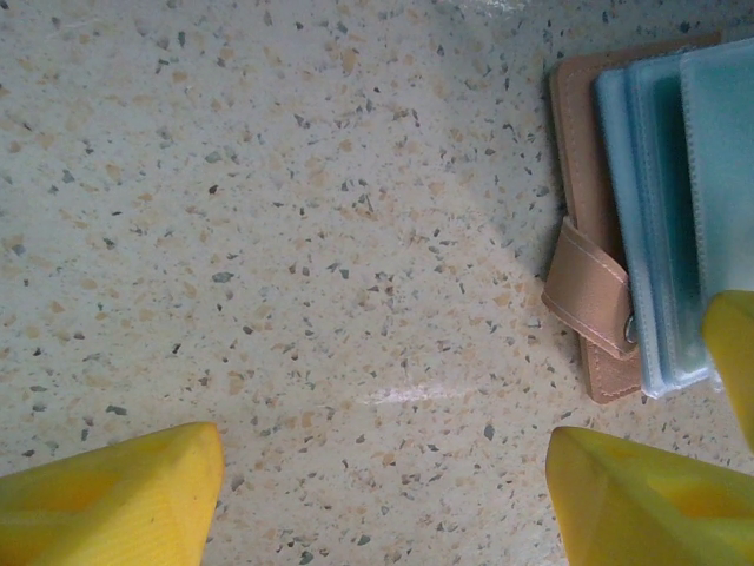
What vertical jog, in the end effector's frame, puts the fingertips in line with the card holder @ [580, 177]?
Jog 4.0 cm up.
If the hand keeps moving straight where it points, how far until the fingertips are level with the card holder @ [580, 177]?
Around 6.2 cm forward.
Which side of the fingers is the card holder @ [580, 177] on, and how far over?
Probably 5.5 cm right.
